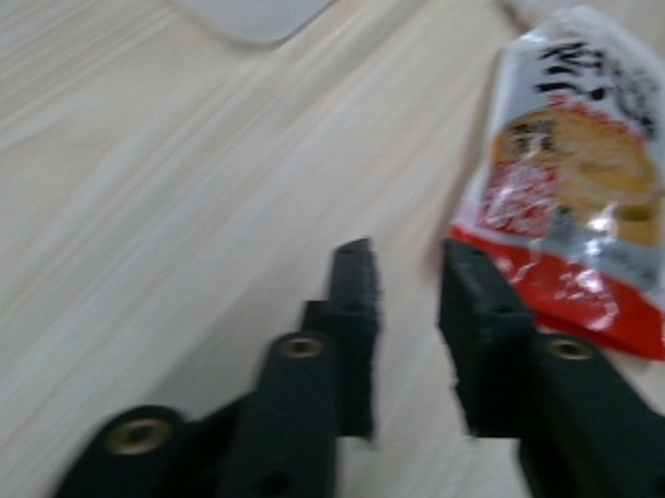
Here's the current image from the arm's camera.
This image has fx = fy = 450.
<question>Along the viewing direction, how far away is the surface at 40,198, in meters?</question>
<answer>0.154 m from the camera.</answer>
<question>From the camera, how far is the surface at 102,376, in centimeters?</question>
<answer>About 13.6 cm.</answer>
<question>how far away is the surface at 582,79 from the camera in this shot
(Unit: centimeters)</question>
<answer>The depth is 18.0 cm.</answer>
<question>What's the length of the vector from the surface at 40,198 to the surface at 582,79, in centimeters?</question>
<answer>~20.8 cm</answer>
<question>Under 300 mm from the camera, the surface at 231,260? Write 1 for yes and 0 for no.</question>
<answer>1</answer>
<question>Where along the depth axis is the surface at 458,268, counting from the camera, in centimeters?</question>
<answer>8.7 cm from the camera.</answer>
